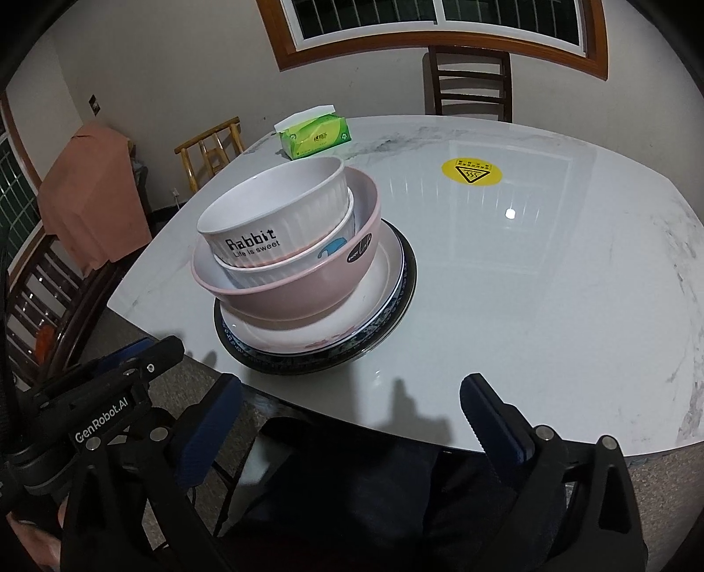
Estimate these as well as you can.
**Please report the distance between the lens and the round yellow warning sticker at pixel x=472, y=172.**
13.9 in.

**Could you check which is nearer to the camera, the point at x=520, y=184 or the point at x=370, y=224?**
The point at x=370, y=224.

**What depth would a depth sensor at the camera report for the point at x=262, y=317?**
6.8 in.

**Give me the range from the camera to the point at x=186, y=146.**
44.0 in.

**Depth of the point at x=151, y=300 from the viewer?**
13.1 in.

